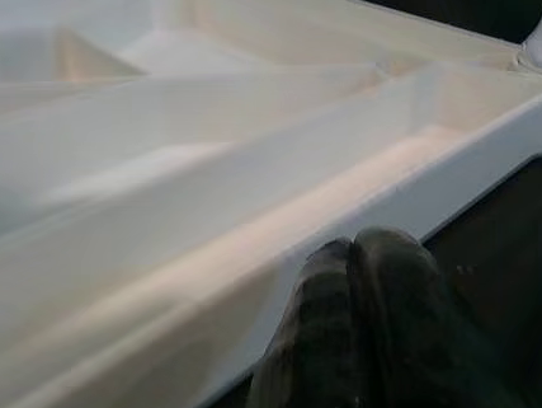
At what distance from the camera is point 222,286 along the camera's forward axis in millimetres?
113

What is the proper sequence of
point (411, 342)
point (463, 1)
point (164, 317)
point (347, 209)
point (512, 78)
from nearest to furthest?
point (411, 342)
point (164, 317)
point (347, 209)
point (512, 78)
point (463, 1)

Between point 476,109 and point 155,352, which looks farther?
point 476,109

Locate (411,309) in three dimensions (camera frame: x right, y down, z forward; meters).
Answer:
(0.018, 0.013, 0.064)

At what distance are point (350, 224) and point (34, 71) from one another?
236mm

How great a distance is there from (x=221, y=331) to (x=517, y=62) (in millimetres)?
198

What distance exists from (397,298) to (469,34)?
9.27 inches

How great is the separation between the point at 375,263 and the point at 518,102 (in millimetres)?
190

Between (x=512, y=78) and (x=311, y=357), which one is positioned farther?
(x=512, y=78)

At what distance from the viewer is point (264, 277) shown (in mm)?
120

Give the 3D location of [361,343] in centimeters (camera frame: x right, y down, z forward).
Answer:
(1.1, 1.8, 6.4)

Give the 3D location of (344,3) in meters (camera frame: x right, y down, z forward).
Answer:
(0.045, -0.122, 0.308)

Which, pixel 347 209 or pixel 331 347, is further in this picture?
pixel 347 209

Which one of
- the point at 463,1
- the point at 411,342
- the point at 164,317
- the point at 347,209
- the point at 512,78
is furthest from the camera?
the point at 463,1

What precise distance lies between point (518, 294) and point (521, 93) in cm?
10.5

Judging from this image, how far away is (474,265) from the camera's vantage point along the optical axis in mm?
179

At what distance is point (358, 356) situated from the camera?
63 mm

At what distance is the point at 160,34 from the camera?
1.250 feet

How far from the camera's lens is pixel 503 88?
0.230 m

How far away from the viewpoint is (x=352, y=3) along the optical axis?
30.5cm

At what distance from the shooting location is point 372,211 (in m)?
0.147

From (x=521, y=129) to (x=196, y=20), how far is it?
264mm

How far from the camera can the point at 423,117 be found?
24.9cm
